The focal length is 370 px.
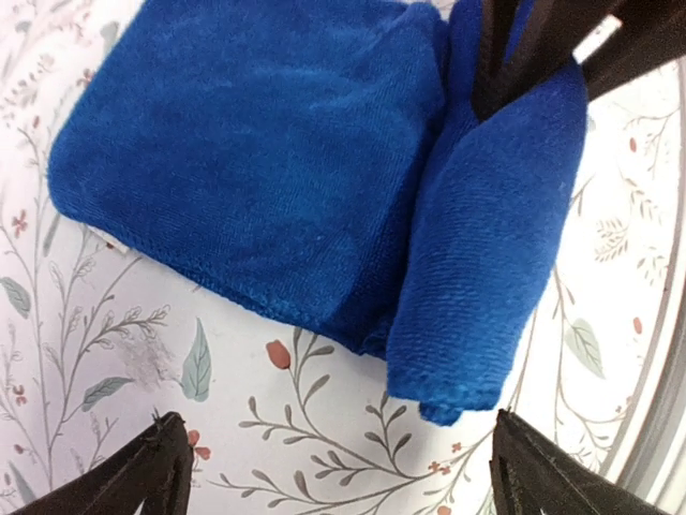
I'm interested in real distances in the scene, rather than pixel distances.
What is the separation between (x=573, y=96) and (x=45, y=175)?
0.22 metres

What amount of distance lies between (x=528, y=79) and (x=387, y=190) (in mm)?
60

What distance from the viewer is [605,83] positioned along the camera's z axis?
86mm

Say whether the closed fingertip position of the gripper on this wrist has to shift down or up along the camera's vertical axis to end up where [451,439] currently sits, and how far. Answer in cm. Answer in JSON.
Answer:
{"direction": "down", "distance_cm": 1.9}

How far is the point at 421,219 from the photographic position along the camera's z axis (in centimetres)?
10.0

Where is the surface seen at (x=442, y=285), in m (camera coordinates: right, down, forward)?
(0.024, 0.008, 0.082)

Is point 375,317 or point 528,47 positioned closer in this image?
point 528,47

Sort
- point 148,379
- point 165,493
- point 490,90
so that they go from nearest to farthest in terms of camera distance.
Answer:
point 165,493, point 490,90, point 148,379

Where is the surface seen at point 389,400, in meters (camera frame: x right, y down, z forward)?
(0.018, 0.054, 0.124)

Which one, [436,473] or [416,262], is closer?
[416,262]

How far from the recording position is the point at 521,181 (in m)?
0.08

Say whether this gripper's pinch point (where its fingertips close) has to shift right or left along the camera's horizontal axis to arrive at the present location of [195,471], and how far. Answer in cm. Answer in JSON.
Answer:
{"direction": "left", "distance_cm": 5.8}

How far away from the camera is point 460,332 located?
3.01 inches

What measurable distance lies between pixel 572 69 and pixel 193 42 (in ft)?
0.49

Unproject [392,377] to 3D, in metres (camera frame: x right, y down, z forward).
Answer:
(0.012, 0.029, 0.082)

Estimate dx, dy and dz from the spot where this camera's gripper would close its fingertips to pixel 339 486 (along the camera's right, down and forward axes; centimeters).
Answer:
(-0.1, 3.7, 2.6)

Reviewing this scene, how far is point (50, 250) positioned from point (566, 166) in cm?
20.3

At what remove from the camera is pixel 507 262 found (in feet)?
0.26

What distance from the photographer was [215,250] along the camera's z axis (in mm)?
125

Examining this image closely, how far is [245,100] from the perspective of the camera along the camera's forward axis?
0.13m

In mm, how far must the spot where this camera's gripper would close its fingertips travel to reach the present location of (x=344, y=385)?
32

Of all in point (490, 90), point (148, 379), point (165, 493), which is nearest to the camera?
point (165, 493)

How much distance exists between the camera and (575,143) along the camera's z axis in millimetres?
83

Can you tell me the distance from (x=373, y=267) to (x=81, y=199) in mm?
122

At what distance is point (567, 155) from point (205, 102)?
0.13m

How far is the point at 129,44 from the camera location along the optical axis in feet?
0.46

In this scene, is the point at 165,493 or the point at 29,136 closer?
the point at 165,493
